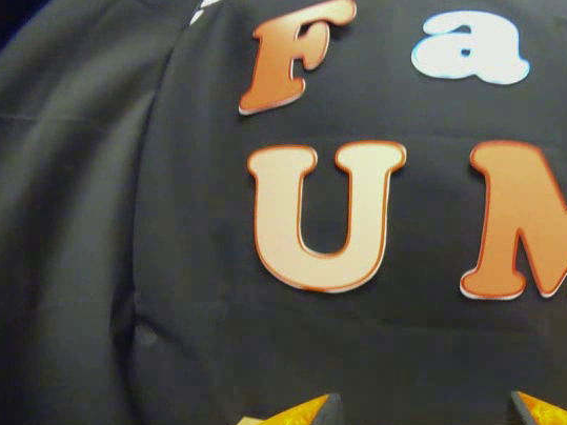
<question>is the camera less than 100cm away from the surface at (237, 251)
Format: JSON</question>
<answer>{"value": true}</answer>
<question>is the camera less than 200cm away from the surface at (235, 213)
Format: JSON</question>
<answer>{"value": true}</answer>
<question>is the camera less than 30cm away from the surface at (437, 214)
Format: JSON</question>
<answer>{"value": false}</answer>
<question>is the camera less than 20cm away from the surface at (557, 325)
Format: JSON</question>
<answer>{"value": false}</answer>
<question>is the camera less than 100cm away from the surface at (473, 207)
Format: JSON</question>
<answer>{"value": true}</answer>
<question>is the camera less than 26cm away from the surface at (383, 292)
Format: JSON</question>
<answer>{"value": false}</answer>
